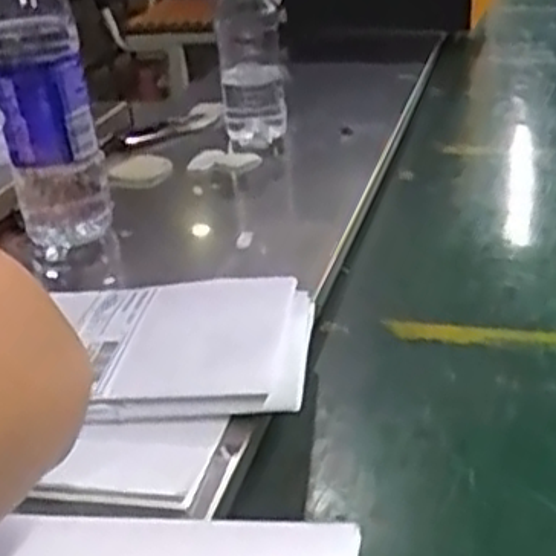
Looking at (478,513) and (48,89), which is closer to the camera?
(478,513)

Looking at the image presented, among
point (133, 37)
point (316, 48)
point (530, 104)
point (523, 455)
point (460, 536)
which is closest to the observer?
point (460, 536)

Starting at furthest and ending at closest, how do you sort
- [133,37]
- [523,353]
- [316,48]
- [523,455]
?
[133,37] > [316,48] > [523,353] > [523,455]

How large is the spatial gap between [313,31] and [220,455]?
860 mm

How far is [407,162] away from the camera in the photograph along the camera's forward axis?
829 mm

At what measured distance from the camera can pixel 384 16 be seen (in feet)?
3.919

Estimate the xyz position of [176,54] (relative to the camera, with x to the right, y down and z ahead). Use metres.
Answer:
(-0.297, -0.656, 2.720)

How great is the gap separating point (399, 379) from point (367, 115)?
396mm

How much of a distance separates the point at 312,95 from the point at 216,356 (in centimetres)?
49.7

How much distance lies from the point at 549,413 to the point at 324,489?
0.129 metres

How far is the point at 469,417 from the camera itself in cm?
48.8

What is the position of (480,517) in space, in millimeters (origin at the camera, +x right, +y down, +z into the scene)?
(95, 112, 432)

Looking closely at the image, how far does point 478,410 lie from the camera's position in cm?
49.3

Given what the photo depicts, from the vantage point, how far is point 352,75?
0.965 metres

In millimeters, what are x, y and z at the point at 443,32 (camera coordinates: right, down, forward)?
(223, -331, 1237)

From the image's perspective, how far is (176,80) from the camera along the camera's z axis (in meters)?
2.733

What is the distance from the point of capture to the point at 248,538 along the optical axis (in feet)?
1.178

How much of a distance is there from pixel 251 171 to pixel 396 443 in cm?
39.9

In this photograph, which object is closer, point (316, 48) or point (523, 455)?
point (523, 455)

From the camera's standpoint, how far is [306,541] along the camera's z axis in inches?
13.98

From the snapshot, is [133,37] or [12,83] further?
[133,37]

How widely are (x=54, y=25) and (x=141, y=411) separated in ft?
0.974

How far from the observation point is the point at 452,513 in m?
0.434
